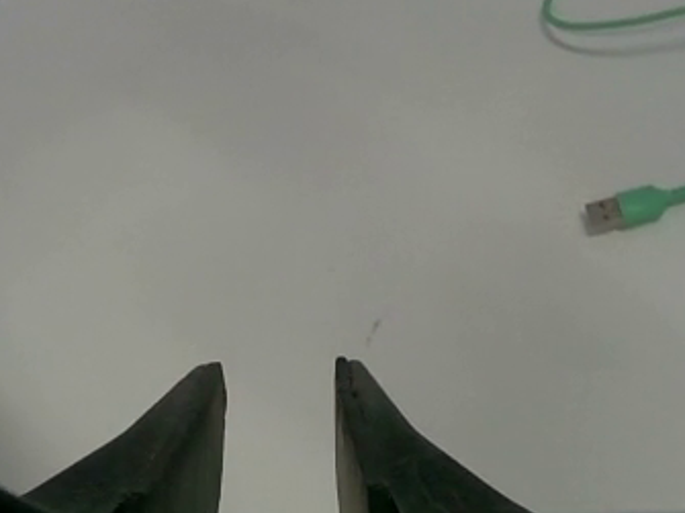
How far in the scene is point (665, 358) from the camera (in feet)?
0.991

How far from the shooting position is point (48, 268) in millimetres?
439

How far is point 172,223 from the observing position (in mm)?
422

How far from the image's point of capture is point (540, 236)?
1.128 feet

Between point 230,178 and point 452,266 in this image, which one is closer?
point 452,266

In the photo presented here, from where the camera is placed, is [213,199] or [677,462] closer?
[677,462]

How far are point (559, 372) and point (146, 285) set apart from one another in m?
0.209

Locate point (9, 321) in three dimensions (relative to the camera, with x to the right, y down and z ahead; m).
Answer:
(-0.182, 0.036, 0.432)

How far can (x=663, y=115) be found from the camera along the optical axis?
35.0cm

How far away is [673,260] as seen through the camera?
318 millimetres

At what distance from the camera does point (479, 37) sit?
407mm

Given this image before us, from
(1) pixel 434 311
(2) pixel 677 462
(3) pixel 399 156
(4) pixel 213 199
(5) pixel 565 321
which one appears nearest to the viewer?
(2) pixel 677 462

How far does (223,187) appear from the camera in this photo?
421mm

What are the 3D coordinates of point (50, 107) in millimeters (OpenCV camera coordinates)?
(-185, -94, 505)

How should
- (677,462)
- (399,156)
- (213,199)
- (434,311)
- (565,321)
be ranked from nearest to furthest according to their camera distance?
(677,462) < (565,321) < (434,311) < (399,156) < (213,199)

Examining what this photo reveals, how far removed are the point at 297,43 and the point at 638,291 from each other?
0.767 ft

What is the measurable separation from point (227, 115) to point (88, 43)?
140 mm

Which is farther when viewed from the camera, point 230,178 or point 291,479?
point 230,178

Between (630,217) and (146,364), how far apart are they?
22.8 centimetres

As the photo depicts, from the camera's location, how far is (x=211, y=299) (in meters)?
0.390

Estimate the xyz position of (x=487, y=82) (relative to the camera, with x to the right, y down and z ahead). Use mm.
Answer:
(69, -83, 392)

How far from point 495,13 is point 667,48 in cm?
8.6

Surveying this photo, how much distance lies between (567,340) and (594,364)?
14mm
